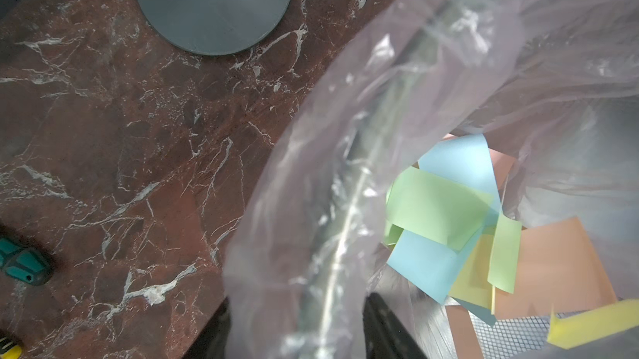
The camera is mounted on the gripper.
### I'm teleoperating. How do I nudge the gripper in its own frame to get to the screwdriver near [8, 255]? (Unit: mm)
Left by 317 millimeters, down by 127 millimeters, forward by 142 millimeters.

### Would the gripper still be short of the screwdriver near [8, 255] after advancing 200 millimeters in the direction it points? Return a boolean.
False

